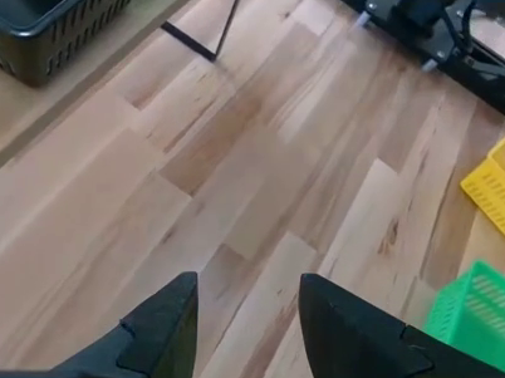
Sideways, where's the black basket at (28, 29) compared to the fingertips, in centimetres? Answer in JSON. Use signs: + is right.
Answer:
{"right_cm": -8.5}
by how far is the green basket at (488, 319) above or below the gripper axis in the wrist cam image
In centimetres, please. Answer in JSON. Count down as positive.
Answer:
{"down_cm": 17.2}
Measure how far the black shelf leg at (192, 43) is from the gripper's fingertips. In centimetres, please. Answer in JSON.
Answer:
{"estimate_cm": 40.3}
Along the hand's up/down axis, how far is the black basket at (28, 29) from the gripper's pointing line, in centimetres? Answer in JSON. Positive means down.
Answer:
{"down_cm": -7.2}
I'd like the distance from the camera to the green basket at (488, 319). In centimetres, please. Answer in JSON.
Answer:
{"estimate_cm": 40.1}
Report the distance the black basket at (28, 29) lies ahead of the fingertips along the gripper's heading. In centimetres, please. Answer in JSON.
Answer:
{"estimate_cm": 7.6}
